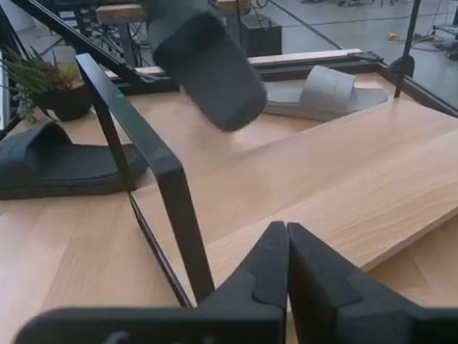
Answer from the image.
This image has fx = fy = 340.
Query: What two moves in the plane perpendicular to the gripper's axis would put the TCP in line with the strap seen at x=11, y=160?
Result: To line the gripper up with the strap seen at x=11, y=160 in its own frame, it should move 295mm to the left and 54mm down.
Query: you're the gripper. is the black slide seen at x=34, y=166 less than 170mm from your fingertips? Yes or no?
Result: no
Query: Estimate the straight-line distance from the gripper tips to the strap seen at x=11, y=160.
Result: Around 412mm to the strap seen at x=11, y=160.
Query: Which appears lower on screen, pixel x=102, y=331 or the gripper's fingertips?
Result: Pixel x=102, y=331 is lower in the 2D image.
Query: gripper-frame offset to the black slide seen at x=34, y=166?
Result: The gripper should go 272mm to the left, 63mm down and 284mm forward.
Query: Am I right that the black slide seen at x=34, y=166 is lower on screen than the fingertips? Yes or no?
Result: No.
